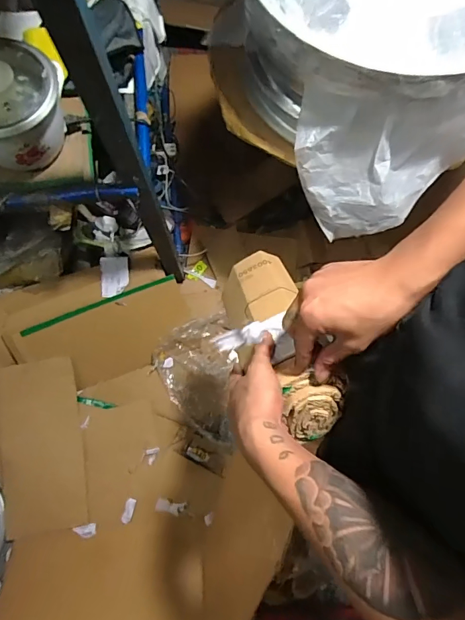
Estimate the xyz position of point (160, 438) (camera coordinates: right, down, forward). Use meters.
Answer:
(-0.239, 0.424, 1.375)

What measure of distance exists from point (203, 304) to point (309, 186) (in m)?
0.864

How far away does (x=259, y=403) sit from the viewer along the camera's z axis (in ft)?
1.344

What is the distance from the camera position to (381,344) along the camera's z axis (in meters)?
0.384

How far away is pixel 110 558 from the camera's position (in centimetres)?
128.9

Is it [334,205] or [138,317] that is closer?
[334,205]

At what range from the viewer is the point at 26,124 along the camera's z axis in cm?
70.0

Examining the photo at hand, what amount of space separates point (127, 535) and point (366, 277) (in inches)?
50.42

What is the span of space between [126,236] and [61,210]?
49.0 centimetres

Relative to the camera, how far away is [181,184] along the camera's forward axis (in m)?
1.412

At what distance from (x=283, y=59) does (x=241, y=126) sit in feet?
0.508

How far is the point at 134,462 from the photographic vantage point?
4.490ft

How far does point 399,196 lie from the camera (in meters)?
0.693

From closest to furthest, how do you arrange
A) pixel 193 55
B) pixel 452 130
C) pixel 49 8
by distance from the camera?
pixel 49 8 → pixel 452 130 → pixel 193 55

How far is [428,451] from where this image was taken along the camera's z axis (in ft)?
0.894

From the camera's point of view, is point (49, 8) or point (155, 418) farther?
point (155, 418)

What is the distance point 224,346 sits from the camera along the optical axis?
0.474 metres

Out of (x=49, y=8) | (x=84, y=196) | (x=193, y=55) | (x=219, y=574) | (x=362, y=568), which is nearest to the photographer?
(x=362, y=568)

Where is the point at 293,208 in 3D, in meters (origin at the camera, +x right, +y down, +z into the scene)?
(0.225, -0.381, 1.547)

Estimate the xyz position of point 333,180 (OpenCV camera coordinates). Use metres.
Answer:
(0.171, -0.220, 0.703)

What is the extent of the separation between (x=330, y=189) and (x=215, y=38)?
37.6cm

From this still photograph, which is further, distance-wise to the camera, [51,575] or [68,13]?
[51,575]

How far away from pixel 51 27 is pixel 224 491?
3.912 ft
